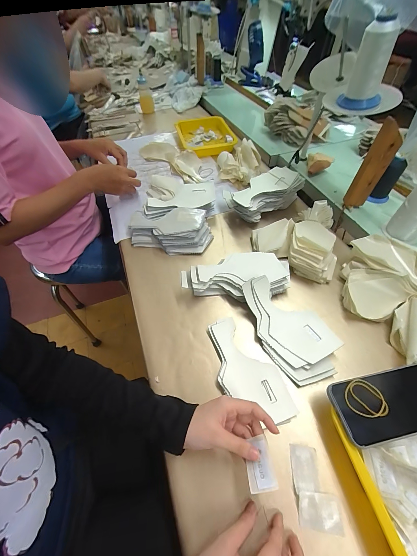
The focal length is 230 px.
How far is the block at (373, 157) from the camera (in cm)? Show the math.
Edges: (396, 121), (349, 208)
Physical size ≈ 22.2 cm
Apparent size = √((396 - 349)² + (208 - 121)²) = 99 px
Depth = focal length × physical size / apparent size = 230 × 22.2 / 99 = 51.6 cm
